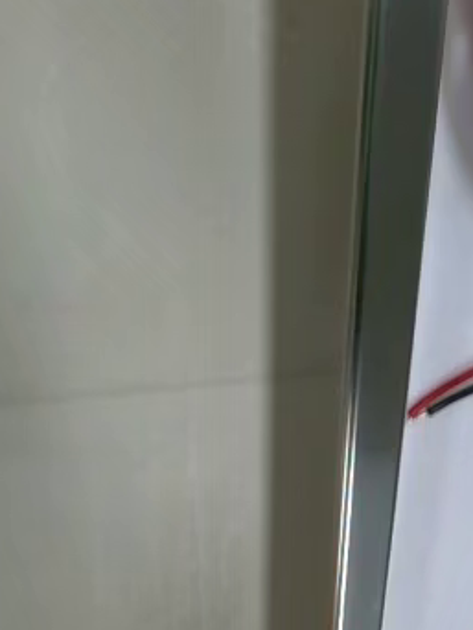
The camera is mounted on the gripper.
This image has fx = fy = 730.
The distance between the lens and the surface at (461,465) is 0.18 metres.
The metal tray at pixel (387,380) lies at roughly 0.14 metres from the camera.
In terms of distance to the camera, between the surface at (405,11) and the surface at (161,616) the larger belongs to the surface at (161,616).
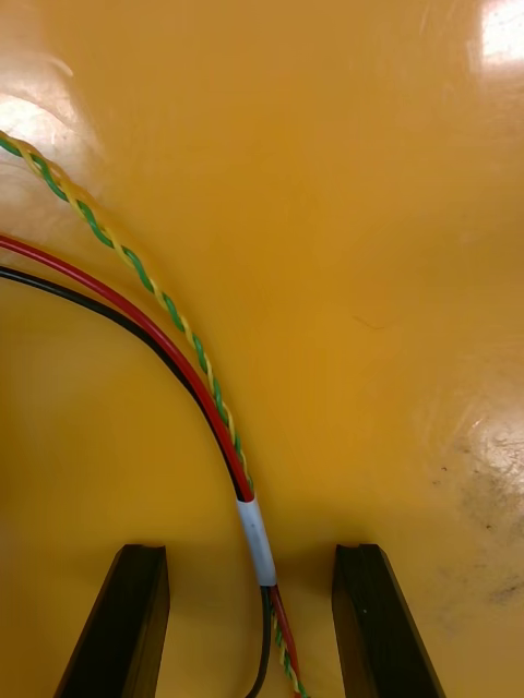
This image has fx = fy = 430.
The distance between the lens and the surface at (94,688) is 0.07 metres.
The surface at (57,241) lies at roughly 0.08 metres from the camera.
In terms of distance to the camera, between the surface at (469,634) and the surface at (152,100) the larger belongs to the surface at (469,634).
